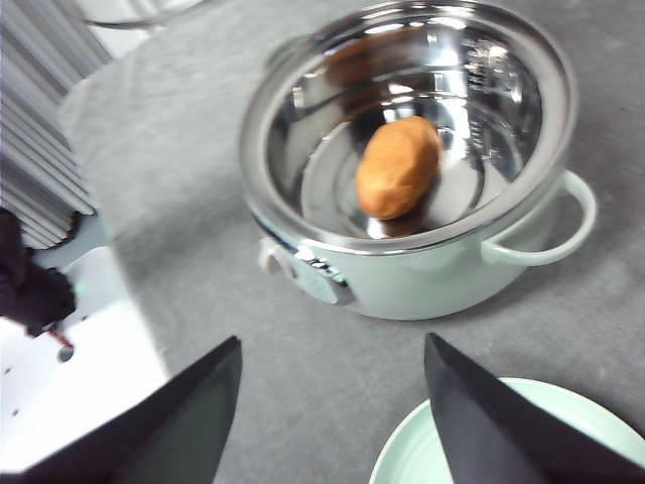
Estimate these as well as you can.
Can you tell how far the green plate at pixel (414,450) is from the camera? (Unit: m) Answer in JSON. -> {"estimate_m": 0.330}
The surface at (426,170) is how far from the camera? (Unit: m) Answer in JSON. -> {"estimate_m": 0.360}
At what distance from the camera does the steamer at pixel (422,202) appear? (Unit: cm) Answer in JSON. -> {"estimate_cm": 38.8}
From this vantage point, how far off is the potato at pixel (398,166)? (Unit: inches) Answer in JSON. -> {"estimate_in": 13.6}
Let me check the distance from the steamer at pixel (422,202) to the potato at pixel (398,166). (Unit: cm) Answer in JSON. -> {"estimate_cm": 5.6}
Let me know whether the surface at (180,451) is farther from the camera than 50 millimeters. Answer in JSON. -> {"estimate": true}
